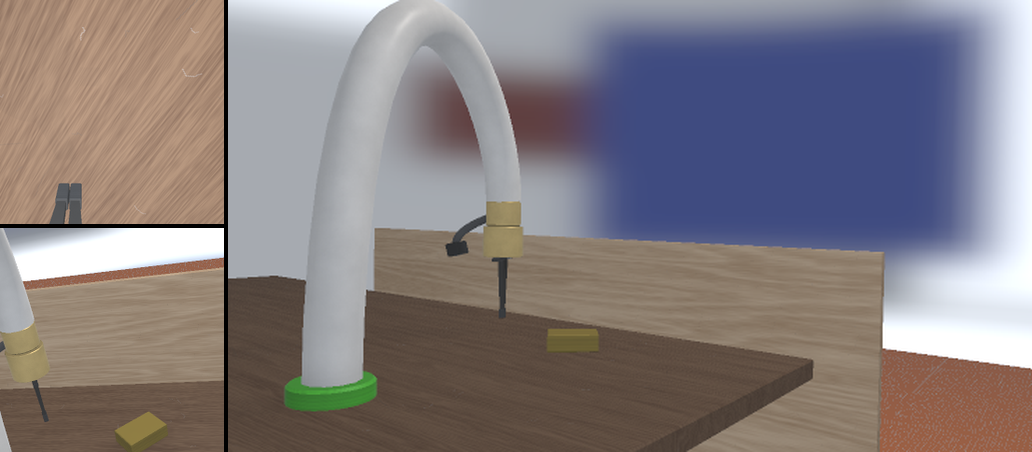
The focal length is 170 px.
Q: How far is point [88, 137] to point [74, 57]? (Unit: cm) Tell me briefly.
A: Roughly 6.1 cm.
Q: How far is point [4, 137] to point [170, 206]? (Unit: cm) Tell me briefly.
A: Roughly 15.5 cm.
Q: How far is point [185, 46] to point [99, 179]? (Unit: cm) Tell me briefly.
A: Roughly 12.0 cm.
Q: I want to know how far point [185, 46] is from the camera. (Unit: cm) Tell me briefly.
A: Point [185, 46] sits about 12.9 cm away.
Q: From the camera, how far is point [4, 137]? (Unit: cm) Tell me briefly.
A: Approximately 12.3 cm.
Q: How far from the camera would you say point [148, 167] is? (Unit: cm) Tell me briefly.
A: 15.0 cm.
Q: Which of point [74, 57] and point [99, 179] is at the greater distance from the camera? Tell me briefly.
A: It would be point [99, 179].
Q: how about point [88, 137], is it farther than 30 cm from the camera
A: no
